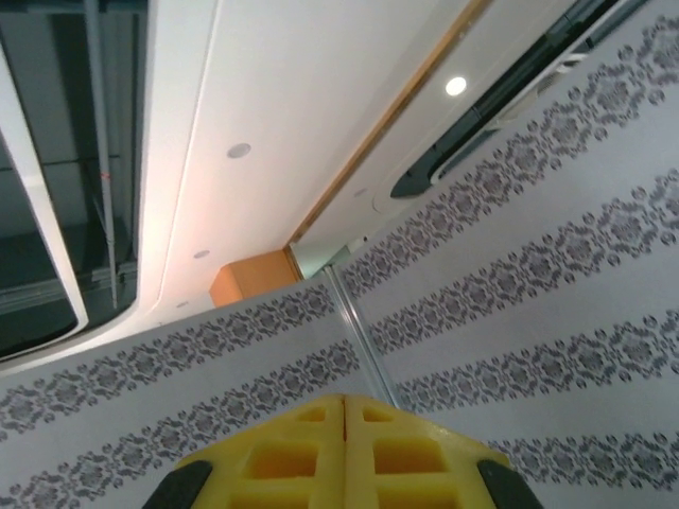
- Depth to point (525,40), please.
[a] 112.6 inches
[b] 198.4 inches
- [a]
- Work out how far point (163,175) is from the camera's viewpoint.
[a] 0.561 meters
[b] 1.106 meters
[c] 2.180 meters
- [c]
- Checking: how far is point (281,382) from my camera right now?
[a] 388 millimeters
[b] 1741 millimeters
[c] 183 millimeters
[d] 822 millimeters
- [d]
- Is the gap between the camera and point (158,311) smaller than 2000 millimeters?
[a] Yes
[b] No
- [b]
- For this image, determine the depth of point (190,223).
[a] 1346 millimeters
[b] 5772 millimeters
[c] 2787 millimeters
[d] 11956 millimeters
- [c]
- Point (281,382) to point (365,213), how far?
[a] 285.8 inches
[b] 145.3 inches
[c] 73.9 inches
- [b]
